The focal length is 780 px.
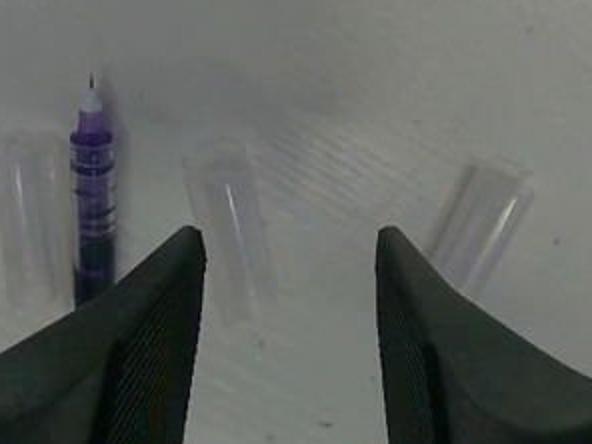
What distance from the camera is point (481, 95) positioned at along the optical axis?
174 mm

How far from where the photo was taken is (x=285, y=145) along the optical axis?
177 mm

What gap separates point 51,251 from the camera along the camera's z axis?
18.7 centimetres

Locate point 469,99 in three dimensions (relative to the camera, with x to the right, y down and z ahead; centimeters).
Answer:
(3.9, -2.8, 17.4)

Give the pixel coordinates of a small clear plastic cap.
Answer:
(31,213)

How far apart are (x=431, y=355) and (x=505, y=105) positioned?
102 mm

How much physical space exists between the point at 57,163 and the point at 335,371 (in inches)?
3.53

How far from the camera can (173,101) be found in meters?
0.17

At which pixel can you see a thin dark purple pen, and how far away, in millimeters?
[93,203], 177 millimeters

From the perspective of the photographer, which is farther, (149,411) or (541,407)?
(149,411)

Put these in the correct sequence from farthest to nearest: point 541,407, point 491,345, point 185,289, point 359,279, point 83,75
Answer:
point 359,279, point 83,75, point 185,289, point 491,345, point 541,407

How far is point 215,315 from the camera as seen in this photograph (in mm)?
199

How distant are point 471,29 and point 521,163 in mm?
36

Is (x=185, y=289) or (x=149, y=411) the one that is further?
(x=185, y=289)

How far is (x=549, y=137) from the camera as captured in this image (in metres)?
0.18

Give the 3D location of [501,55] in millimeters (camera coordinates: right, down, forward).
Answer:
(46, -37, 170)

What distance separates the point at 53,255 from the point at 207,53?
62mm

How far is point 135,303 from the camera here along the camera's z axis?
0.355ft

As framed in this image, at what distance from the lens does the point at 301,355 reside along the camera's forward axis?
0.679 ft
